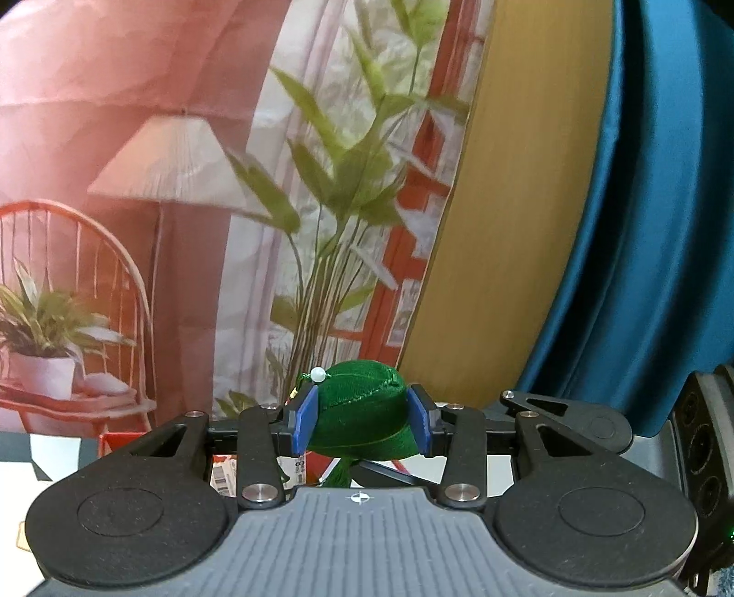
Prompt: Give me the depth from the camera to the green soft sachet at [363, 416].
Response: 134 millimeters.

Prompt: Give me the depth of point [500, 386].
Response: 695 millimeters.

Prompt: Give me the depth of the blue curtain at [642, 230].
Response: 416 millimeters.

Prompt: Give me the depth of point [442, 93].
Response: 499 millimeters.

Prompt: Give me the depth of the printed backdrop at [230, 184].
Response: 421 millimeters.

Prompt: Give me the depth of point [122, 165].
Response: 334 millimeters.

